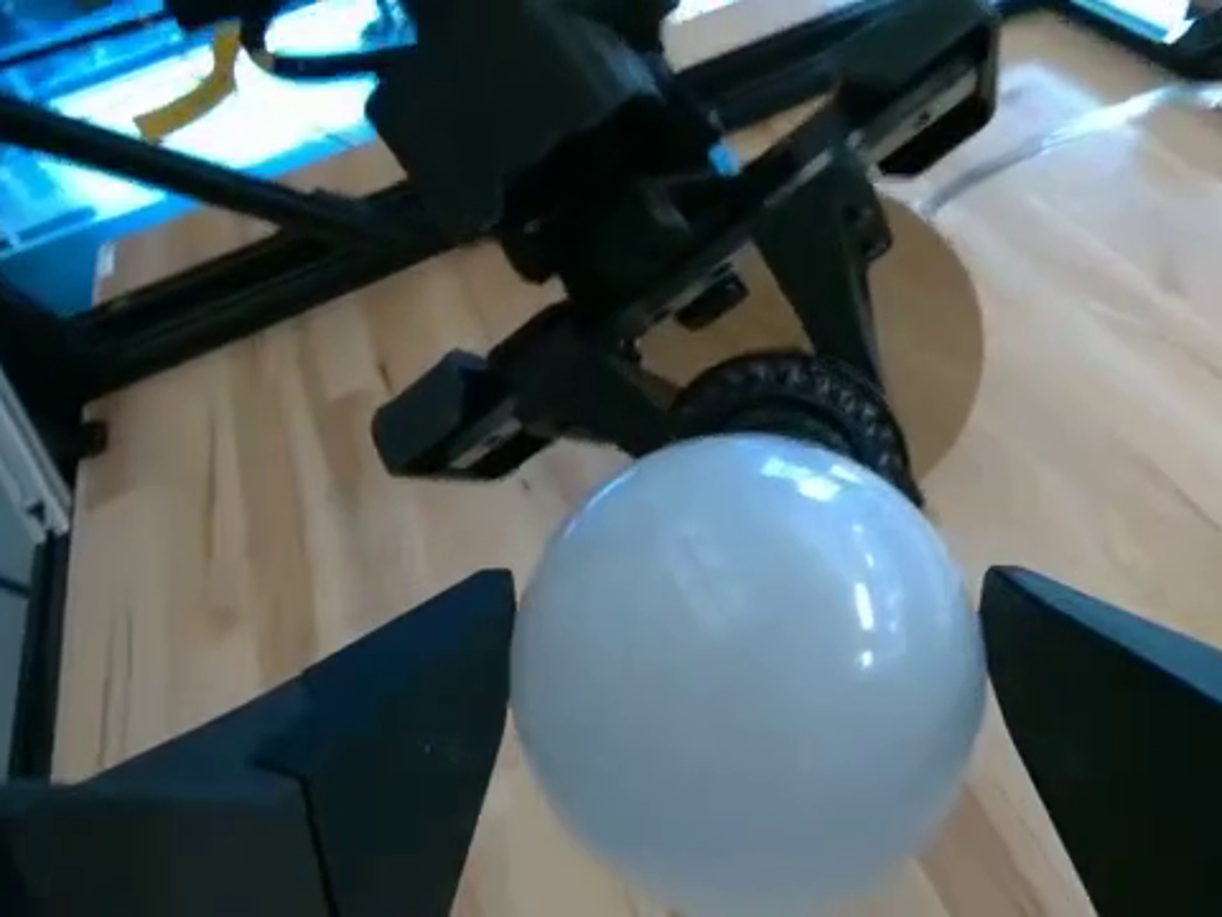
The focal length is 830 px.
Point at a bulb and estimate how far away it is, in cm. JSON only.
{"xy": [749, 661], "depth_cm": 8.4}
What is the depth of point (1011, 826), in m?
0.282
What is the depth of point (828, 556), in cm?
8.7
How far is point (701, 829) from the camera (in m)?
0.087
